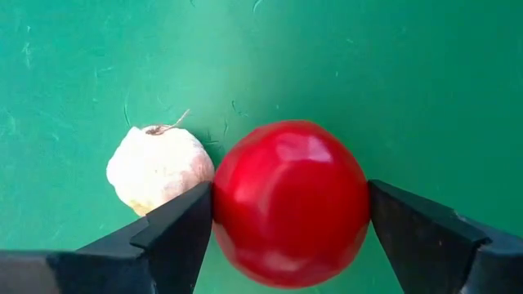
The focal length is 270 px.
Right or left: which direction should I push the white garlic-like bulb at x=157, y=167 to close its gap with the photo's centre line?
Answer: Right
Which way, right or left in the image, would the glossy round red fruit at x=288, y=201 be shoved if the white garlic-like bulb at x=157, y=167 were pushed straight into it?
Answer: Right
